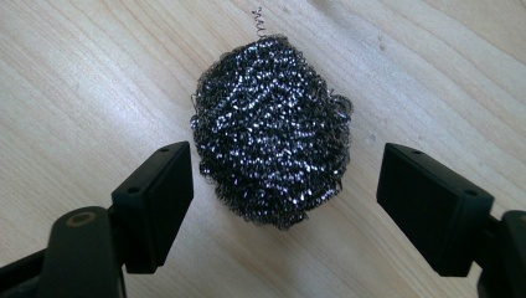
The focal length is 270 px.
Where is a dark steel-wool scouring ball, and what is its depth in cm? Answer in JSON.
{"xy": [271, 121], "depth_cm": 8.2}
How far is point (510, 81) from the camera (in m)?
0.125
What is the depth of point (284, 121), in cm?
8.2
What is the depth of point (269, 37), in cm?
8.7
